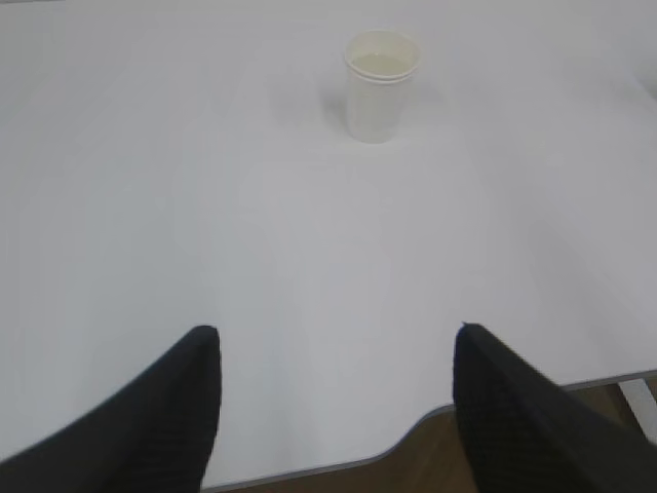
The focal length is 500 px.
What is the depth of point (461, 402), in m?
0.113
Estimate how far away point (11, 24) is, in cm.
58.6
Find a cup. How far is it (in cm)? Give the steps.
Position in the image: (382, 59)
Edges: (382, 31), (382, 142)
Size in pixels = 142 - 31 = 111 px
Actual size ≈ 10.1 cm
Depth = focal length × actual size / size in pixels = 500 × 10.1 / 111 = 45.5 cm
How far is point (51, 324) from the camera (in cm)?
35.9
